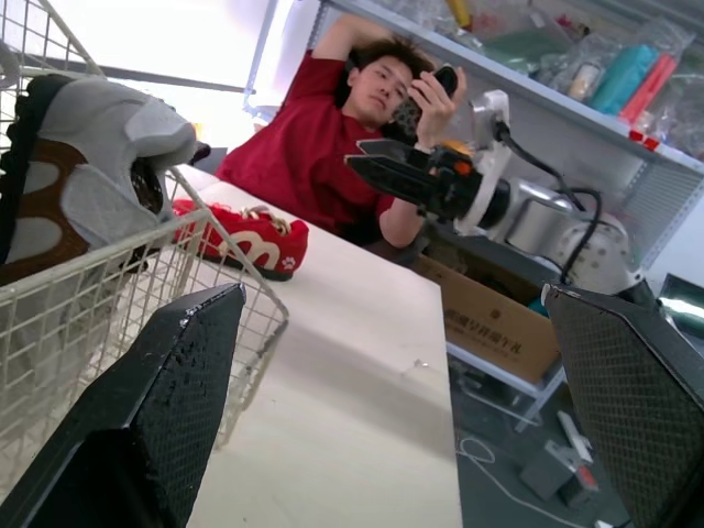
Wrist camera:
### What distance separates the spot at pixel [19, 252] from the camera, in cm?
Estimated at 18.3 centimeters.

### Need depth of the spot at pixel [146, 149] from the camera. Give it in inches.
Depth: 7.6 inches.

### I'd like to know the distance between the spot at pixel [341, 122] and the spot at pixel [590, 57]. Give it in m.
About 0.829 meters.

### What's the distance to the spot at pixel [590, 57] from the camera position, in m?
1.358 meters.

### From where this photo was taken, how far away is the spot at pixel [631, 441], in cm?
Maybe 7.1 centimeters.

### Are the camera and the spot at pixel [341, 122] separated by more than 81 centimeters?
yep

